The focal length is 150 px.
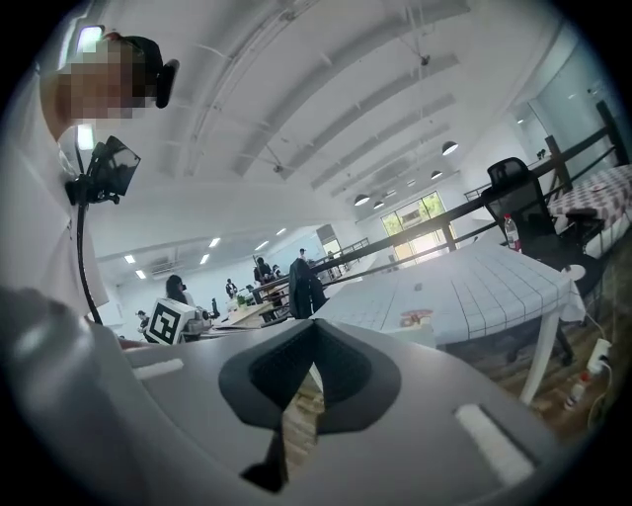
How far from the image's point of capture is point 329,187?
17.322 feet

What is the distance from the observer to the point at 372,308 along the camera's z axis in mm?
707

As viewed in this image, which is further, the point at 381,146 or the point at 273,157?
the point at 381,146

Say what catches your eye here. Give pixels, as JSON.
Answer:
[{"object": "chair", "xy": [517, 198]}]

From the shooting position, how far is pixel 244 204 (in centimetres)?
307.5

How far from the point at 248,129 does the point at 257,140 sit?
13.66 inches

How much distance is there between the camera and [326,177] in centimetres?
467.8

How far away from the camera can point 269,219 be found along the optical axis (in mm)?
3432

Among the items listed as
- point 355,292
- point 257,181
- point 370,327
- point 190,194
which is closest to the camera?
point 370,327

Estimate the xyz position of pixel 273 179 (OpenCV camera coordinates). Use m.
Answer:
(-1.190, -1.907, 3.860)

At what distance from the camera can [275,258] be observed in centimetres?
499.3

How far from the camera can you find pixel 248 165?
287.1 centimetres

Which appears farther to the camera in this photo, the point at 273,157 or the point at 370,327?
the point at 273,157

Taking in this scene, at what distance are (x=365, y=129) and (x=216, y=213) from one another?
163.03 inches

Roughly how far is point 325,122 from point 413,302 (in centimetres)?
376.0

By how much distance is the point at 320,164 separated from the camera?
162.53 inches

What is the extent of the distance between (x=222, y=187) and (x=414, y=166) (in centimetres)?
638.3

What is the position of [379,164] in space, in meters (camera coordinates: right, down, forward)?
(2.278, -2.979, 4.701)
